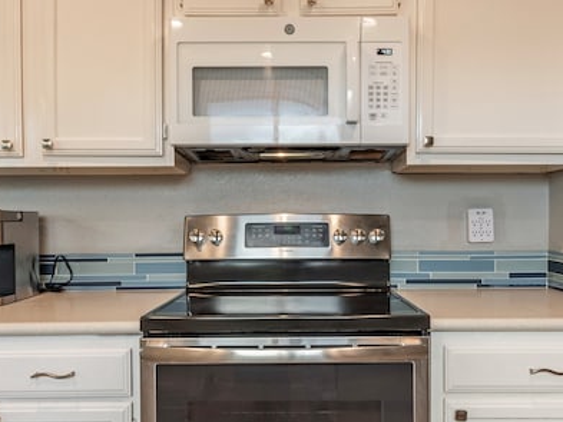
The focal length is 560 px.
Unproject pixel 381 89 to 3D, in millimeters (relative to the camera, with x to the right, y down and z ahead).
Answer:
(297, -360, 1652)

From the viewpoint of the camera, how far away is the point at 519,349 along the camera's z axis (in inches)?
55.9

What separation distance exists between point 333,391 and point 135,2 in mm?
1279

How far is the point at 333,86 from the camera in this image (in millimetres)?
1652

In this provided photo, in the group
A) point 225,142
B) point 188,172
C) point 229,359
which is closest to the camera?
point 229,359

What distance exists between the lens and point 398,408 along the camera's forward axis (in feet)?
4.56

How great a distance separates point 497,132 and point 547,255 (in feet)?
1.95

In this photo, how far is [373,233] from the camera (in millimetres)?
1927

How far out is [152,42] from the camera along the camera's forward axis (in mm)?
1718

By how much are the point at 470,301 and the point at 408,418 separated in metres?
0.49

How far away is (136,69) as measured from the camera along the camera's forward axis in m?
1.72

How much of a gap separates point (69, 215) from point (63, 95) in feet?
1.61

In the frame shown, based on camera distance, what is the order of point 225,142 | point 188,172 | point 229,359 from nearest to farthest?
point 229,359 → point 225,142 → point 188,172

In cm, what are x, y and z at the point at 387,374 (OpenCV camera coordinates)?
(27, 41, 139)

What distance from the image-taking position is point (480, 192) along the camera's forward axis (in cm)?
203

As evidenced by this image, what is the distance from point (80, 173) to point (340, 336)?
111 cm

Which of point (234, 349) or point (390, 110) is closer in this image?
point (234, 349)

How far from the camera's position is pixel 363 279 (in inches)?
75.7

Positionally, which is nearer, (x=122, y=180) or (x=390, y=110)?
(x=390, y=110)

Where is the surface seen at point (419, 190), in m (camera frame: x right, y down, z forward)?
(0.50, -0.07, 2.03)

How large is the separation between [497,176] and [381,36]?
28.9 inches

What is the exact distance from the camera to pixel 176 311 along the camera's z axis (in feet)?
4.95

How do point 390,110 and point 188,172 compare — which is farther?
point 188,172
